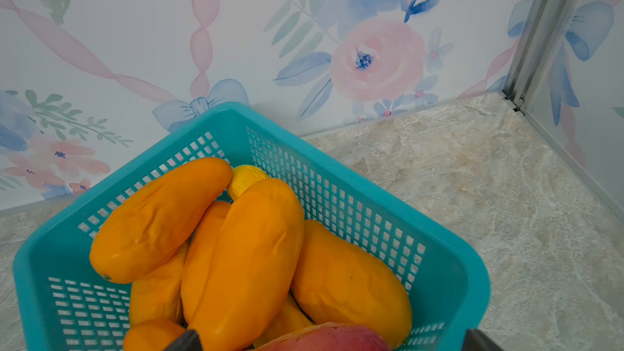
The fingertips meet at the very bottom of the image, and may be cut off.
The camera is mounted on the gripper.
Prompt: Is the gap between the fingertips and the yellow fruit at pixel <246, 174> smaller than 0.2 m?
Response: no

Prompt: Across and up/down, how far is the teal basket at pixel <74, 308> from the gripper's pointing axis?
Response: left 0.241 m, down 0.115 m

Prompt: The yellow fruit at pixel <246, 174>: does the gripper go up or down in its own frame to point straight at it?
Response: down

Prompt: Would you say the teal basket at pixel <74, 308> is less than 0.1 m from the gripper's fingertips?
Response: no

